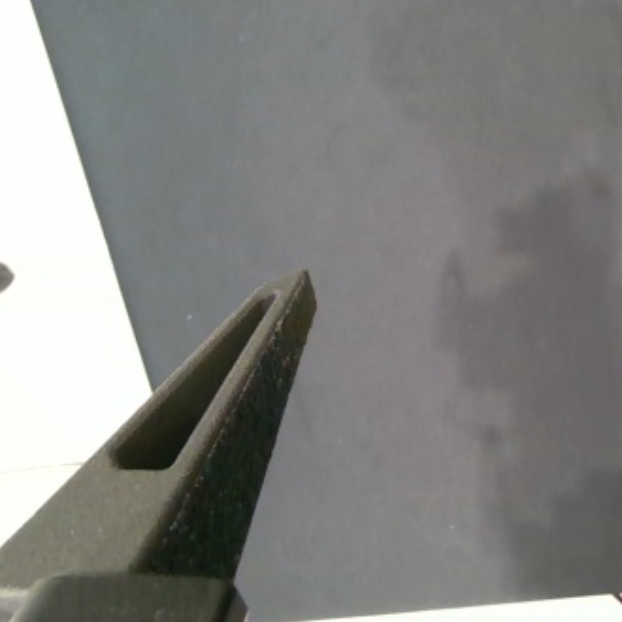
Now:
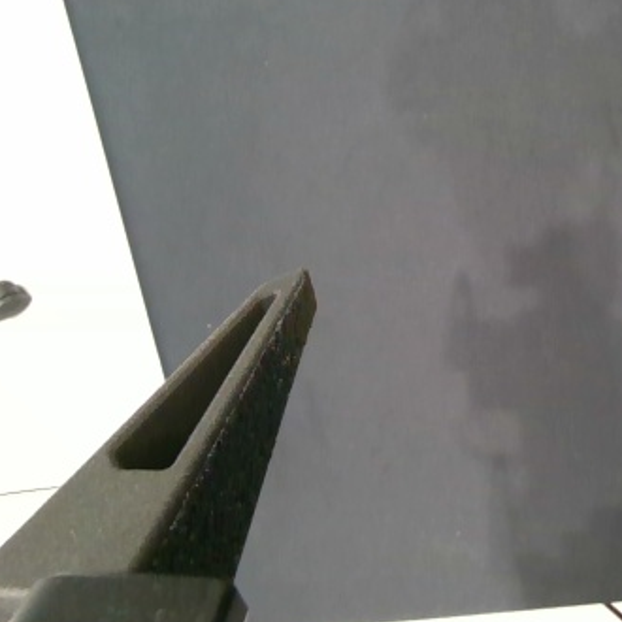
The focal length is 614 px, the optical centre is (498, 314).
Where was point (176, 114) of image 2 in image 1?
[147, 93]
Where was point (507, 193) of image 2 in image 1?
[500, 177]
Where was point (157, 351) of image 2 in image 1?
[136, 342]
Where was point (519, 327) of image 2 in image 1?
[512, 317]
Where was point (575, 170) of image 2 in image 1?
[571, 153]
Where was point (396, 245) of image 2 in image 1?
[383, 233]
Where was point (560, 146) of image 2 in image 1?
[555, 127]
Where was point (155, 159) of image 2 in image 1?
[127, 141]
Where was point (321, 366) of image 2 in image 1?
[307, 358]
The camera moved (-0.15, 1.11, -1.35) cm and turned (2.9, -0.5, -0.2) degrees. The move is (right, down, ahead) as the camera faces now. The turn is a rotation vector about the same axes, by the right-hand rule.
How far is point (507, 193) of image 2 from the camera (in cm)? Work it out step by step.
Match in image 1: (500, 177)
Lens distortion: small
Without the rotation = (500, 177) rotated by (-2.9, 0.5, 0.2) degrees = (506, 209)
Parallax in y = 209 - 193 = 16 px
Pixels from centre = 209 - 314 = -105 px
Depth = (focal length · move down - pixels from centre · move ahead) / parallax = (614 · 1.11 - (-105) · (-1.35)) / 16 = (681.54 - 141.75) / 16 = 539.79 / 16 = 33.7 cm
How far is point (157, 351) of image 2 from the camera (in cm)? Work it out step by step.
Match in image 1: (136, 342)
Lens distortion: small
Without the rotation = (136, 342) rotated by (-2.9, 0.5, 0.2) degrees = (142, 372)
Parallax in y = 372 - 351 = 21 px
Pixels from centre = 372 - 314 = 58 px
Depth = (focal length · move down - pixels from centre · move ahead) / parallax = (614 · 1.11 - 58 · (-1.35)) / 21 = (681.54 - (-78.3)) / 21 = 759.84 / 21 = 36.2 cm
